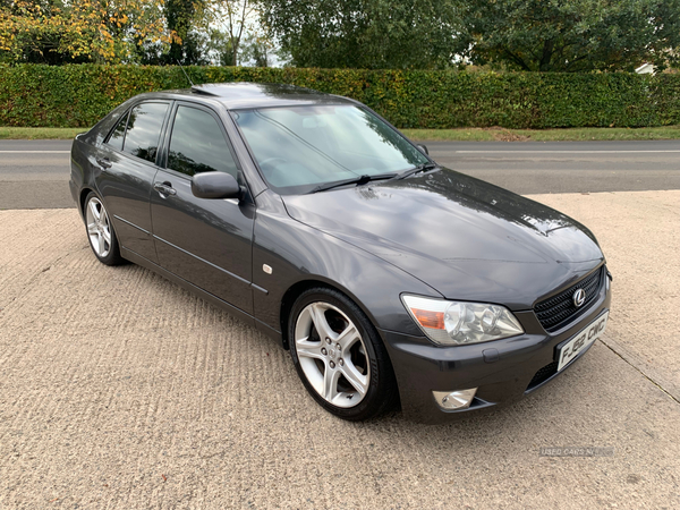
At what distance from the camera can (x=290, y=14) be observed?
2019 cm

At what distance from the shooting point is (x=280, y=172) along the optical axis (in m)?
3.20

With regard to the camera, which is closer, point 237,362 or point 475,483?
point 475,483

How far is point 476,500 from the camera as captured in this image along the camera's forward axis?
2215 millimetres

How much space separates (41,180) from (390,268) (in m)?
8.34

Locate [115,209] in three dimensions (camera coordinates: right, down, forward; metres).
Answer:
(-1.86, -0.38, 4.29)

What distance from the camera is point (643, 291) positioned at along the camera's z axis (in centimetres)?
427

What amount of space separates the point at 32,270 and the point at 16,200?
3.32m

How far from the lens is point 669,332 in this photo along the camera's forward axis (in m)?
3.61

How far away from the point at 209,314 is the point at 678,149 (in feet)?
53.4

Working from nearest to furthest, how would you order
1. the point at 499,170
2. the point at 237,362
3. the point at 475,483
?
the point at 475,483
the point at 237,362
the point at 499,170

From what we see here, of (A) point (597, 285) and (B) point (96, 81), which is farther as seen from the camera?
(B) point (96, 81)

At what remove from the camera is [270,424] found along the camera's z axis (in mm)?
2686

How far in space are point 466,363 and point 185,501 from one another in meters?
1.33

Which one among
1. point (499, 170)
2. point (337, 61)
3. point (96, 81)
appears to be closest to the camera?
point (499, 170)

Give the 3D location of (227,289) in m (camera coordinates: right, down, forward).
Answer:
(-0.71, 0.22, 3.26)

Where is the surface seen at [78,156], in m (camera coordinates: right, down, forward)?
(-2.48, -0.93, 4.94)

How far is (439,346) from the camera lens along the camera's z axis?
89.3 inches

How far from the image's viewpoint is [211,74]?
18.7m

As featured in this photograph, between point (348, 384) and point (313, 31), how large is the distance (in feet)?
65.9

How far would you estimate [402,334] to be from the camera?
2.30m

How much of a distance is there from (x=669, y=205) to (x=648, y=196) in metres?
0.65

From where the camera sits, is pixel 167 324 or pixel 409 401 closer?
pixel 409 401
